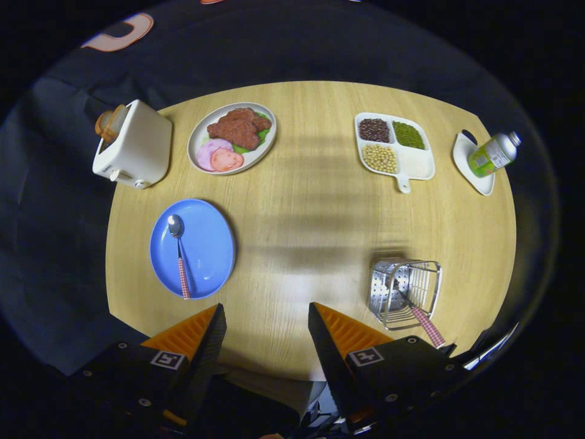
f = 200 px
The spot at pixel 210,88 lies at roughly 0.524 meters from the camera.
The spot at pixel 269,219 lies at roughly 0.338 meters from the camera.
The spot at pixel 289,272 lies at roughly 0.315 meters from the camera.
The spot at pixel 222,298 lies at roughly 0.323 meters from the camera.
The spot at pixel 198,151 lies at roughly 0.374 meters from the camera.
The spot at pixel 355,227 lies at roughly 0.313 meters from the camera.
